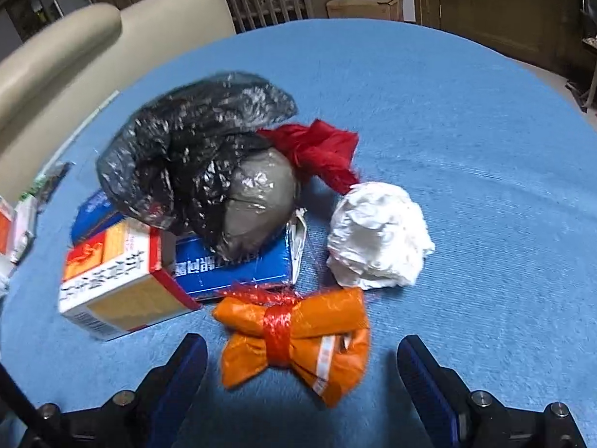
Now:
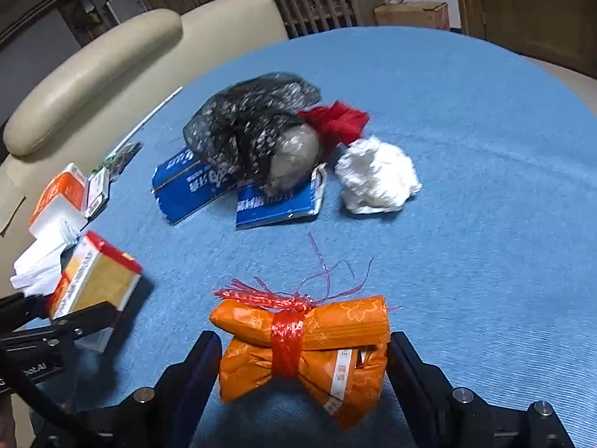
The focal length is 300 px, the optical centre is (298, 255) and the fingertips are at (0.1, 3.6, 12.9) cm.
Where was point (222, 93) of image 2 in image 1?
[150, 106]
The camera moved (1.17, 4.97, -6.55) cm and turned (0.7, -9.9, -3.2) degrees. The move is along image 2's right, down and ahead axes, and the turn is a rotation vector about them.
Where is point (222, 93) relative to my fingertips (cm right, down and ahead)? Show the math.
In image 1: (150, 106)
Lens distortion: too large to triangulate
Depth: about 21.6 cm
Right of the camera: about -6.3 cm
Down from the camera: about -13.3 cm
From the fingertips = (right, down, depth) - fingertips = (-6.3, -13.3, 21.6) - (0.1, 3.6, 12.9) = (-6.4, -16.9, 8.7) cm
Is that point where the fingertips would close? no
